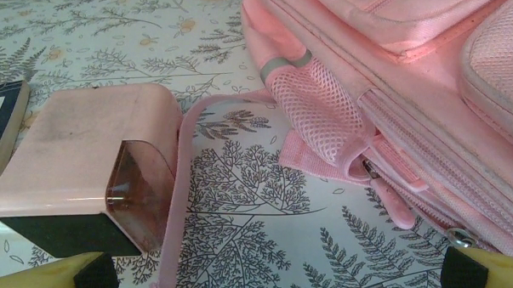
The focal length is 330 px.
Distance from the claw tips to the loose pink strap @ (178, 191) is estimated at 9.0 centimeters.
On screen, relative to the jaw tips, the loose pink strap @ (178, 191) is higher.
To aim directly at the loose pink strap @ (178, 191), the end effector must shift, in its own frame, down.
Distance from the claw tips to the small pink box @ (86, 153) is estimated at 10.3 centimeters.
